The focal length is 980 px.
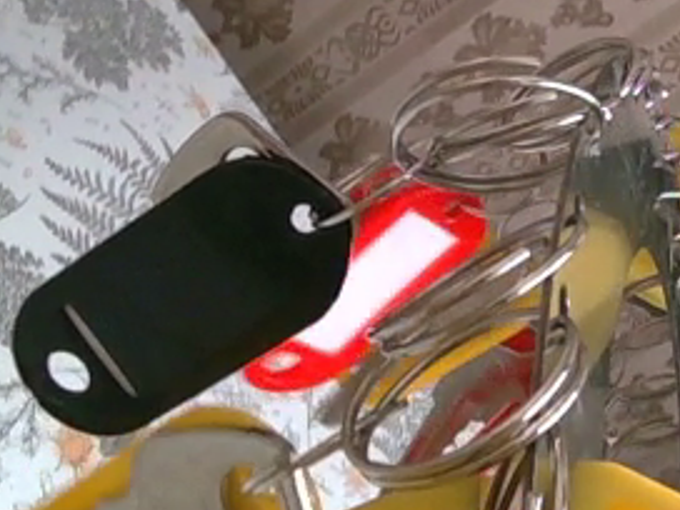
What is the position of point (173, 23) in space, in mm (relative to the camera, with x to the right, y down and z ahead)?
(-113, -161, 687)

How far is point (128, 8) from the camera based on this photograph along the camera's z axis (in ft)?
2.143

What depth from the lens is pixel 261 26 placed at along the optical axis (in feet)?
2.476

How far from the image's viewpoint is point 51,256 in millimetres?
497

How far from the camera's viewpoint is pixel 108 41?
619mm

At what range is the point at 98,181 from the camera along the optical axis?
21.67 inches

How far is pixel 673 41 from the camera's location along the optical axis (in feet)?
2.113

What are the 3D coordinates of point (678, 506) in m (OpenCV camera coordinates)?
(0.028, 0.021, 0.079)

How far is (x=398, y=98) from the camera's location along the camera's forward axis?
2.402 ft

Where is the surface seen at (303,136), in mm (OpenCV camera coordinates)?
(-27, -93, 771)

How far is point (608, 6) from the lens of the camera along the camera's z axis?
65.2 centimetres

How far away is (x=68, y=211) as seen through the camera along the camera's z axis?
52.3 centimetres
